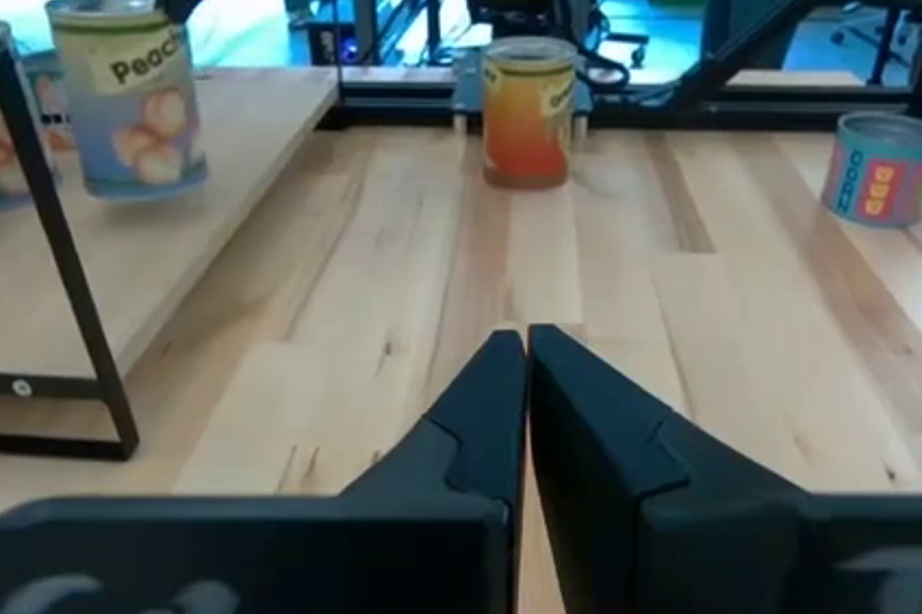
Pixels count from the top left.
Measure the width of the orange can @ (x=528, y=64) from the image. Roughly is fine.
6 cm
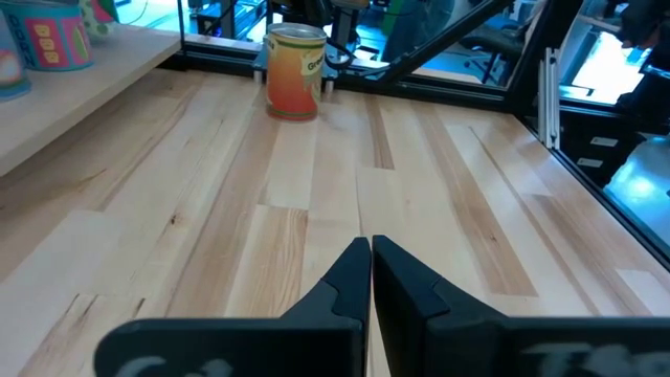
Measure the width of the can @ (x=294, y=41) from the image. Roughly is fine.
6 cm
